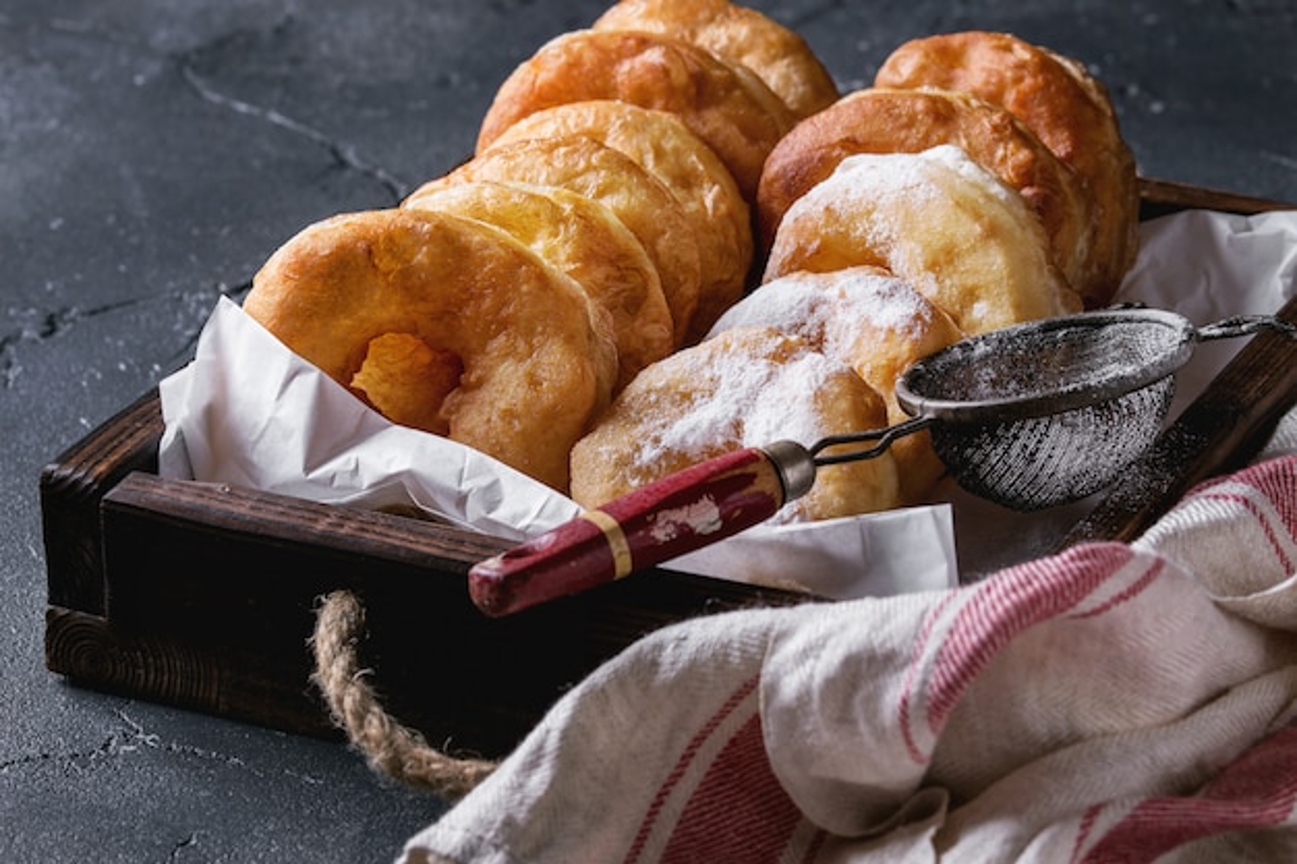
Quick check: width of the twisted rope in cm? Number only.
1.1
Measure the width of the wooden sieve handle @ column 643, row 529 from the image. In cm, please. Number only.
1.7
What is the longest dimension of the wooden sieve handle @ column 643, row 529 in cm? Number only.
8.5
Measure longest side of the golden fried donut @ column 444, row 330. In cm, please. Number only.
9.4
